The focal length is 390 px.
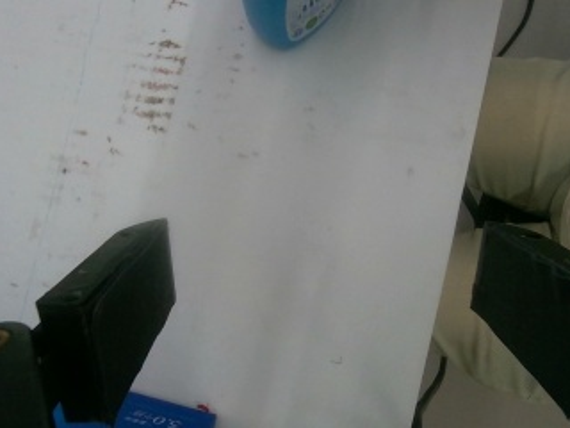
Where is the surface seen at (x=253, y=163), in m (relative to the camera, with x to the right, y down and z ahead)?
(-0.023, -0.038, 0.290)

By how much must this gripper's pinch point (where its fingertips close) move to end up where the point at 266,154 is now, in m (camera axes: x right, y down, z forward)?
(-0.024, -0.051, 0.177)

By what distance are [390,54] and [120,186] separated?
0.751 feet

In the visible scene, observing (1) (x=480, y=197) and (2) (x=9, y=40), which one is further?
(1) (x=480, y=197)

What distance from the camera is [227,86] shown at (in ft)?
0.967

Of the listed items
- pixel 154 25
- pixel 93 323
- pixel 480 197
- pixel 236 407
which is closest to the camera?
pixel 93 323

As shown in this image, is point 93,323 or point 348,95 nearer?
point 93,323

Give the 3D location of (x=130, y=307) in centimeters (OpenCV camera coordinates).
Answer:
(-3.0, 1.8, 7.5)

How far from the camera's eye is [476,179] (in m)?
0.455

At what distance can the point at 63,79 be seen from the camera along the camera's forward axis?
0.988 feet

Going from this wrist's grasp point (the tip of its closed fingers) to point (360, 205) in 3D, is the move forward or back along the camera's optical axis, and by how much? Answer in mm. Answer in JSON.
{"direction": "forward", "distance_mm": 172}

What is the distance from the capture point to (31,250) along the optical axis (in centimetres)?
29.4

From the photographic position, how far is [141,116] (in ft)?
0.972

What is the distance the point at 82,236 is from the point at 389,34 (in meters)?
0.279

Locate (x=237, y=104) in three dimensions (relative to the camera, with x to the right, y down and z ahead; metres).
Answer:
(-0.036, -0.083, 0.293)

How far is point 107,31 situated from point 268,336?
0.267 m

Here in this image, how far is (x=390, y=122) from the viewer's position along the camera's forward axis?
28.7 centimetres

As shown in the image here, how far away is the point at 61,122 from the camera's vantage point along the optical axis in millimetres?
299

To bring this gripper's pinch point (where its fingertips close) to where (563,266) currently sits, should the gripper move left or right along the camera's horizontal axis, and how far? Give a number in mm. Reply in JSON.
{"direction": "right", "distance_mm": 42}

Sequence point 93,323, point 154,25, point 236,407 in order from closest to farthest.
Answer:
point 93,323 → point 236,407 → point 154,25

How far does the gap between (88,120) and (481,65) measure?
11.94 inches

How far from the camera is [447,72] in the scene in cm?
28.8

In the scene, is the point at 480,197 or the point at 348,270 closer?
the point at 348,270

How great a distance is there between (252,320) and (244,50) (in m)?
0.204

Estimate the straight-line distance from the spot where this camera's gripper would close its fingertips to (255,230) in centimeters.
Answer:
17.7

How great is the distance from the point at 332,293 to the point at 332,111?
135 mm

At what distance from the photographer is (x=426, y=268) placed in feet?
0.915
